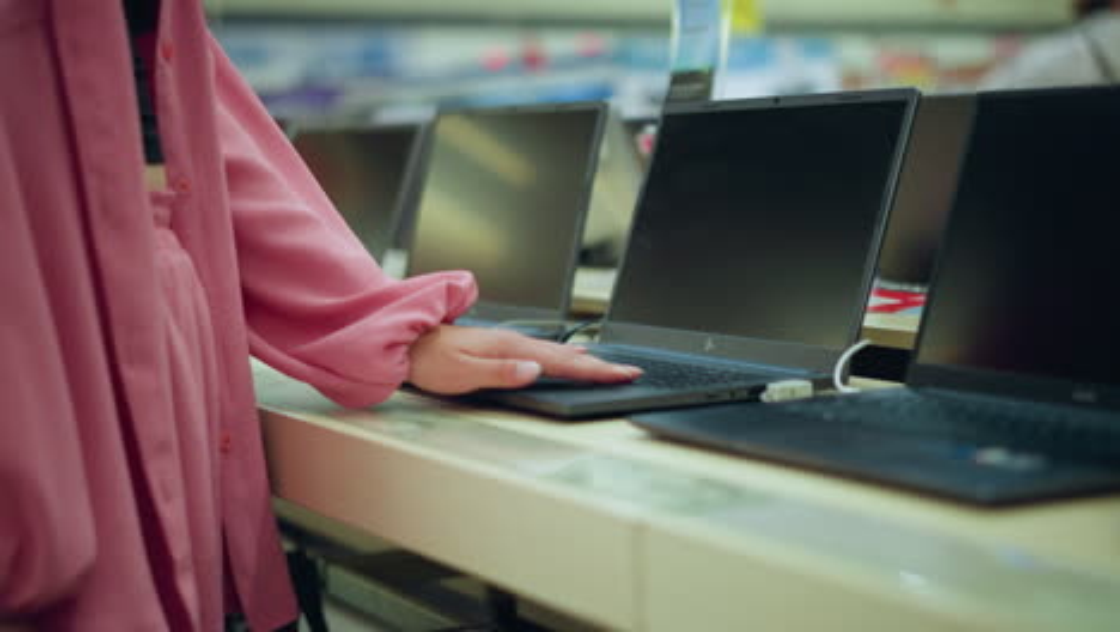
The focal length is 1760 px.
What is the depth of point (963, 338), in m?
1.258
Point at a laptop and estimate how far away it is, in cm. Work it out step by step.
Pixel: (745, 250)
Opposite edges: (577, 417), (889, 92)
Size in pixels = √((889 − 577)² + (417 − 92)²) = 451 px
True size ≈ 37.0 cm
Distance from the camera = focal length × true size / size in pixels = 1760 × 37.0 / 451 = 144.4 cm
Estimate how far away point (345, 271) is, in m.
1.362
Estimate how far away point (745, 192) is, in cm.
147.7
